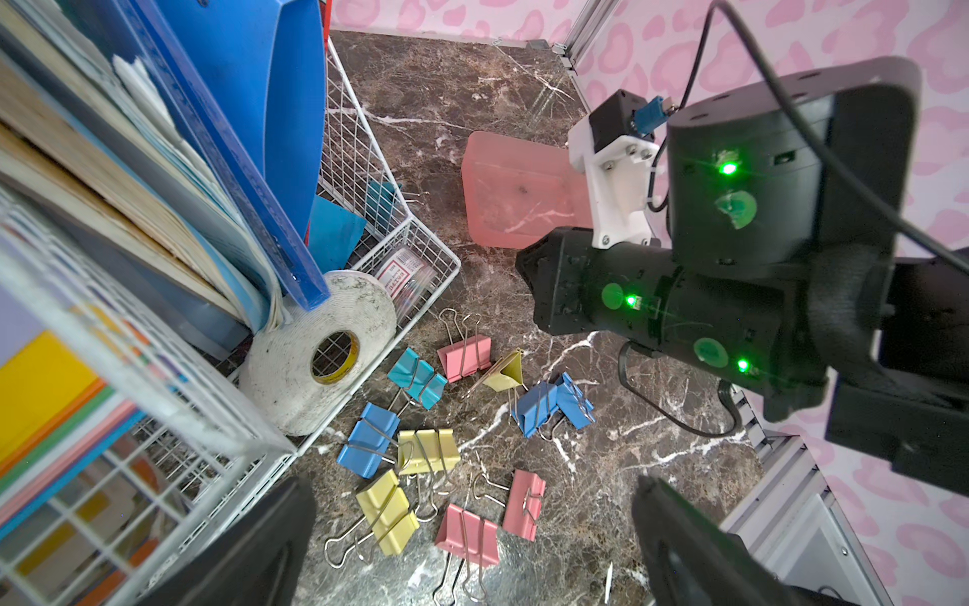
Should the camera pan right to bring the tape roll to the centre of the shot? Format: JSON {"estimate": "no"}
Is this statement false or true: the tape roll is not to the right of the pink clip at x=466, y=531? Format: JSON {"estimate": "true"}
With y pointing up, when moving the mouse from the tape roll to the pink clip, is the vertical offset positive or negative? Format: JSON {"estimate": "negative"}
